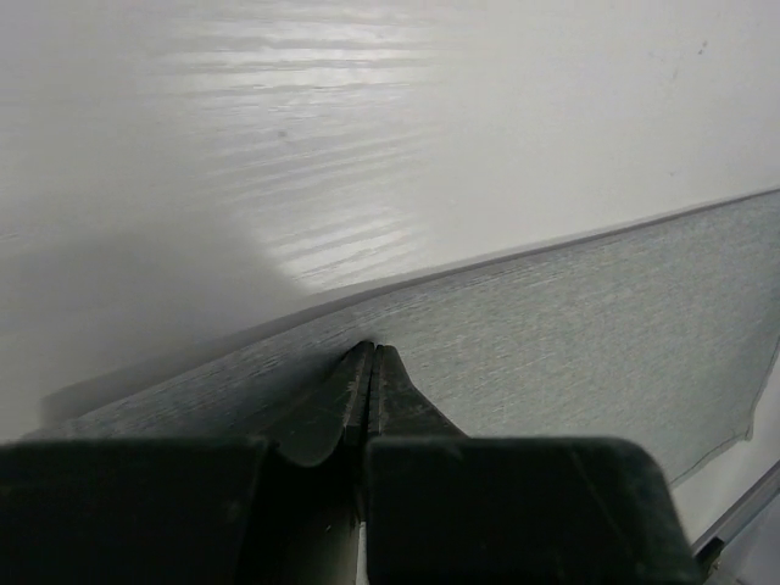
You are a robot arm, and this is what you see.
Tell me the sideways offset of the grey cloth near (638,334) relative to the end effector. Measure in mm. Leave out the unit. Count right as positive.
137
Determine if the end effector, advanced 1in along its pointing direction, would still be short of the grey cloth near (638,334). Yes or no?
yes
